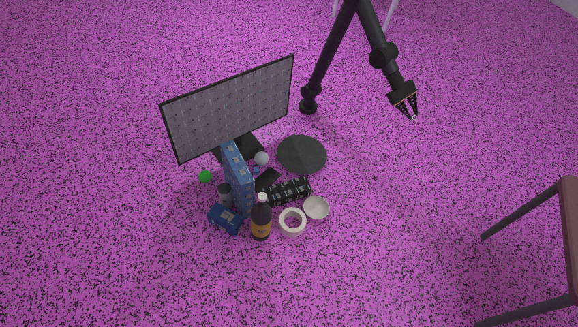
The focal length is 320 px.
Pixel (58, 312) lies at roughly 3.5 feet from the camera.
The monitor at pixel (228, 111) appears at a camera distance of 4.2 feet.
The estimated distance from the plate at pixel (301, 154) to pixel (300, 226) is 1.3 feet.
